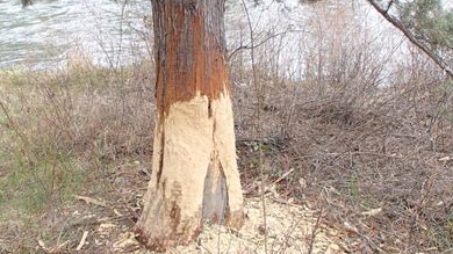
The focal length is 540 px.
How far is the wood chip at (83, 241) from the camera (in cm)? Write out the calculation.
Endpoints: (87, 230), (77, 250)
Actual size ≈ 13.1 cm
Apparent size = √((87 - 77)² + (250 - 230)²) = 22 px
Depth = focal length · actual size / apparent size = 540 · 13.1 / 22 = 321.5 cm
